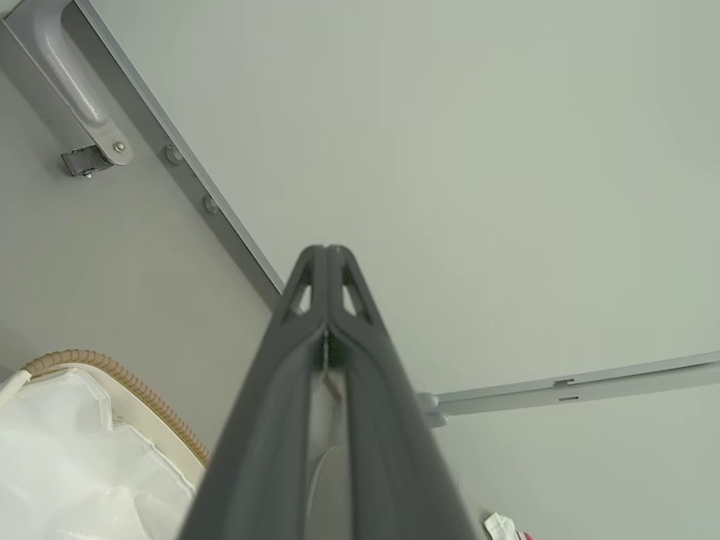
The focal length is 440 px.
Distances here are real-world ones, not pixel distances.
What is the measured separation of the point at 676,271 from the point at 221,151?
70.3 cm

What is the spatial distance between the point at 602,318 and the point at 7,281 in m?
0.853

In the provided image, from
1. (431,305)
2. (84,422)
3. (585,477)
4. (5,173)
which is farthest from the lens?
(585,477)

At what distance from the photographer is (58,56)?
0.450 metres

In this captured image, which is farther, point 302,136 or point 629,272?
point 629,272

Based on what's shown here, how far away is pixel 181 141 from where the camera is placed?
64.6 centimetres

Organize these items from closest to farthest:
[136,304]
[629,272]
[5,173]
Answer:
1. [5,173]
2. [136,304]
3. [629,272]

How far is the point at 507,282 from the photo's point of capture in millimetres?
741

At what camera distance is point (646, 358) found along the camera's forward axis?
810mm

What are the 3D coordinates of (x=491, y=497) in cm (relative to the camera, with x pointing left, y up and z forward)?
(-33.0, -56.9, 117.1)

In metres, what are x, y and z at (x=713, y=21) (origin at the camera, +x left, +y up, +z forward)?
(-0.374, 0.262, 0.461)

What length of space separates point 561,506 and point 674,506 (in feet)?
0.785

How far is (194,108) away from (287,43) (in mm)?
176

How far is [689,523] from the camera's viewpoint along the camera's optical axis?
3.658 feet

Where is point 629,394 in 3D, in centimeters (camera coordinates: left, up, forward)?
(-50.0, -22.9, 87.1)

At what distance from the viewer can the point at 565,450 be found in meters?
1.009

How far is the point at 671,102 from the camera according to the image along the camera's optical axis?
52.3 centimetres

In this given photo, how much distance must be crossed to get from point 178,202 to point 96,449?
42.1 cm

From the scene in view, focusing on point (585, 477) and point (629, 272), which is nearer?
point (629, 272)

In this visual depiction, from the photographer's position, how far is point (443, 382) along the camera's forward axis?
929mm

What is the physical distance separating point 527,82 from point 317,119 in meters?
0.269

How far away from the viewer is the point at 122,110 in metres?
0.643

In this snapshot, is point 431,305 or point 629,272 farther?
point 431,305
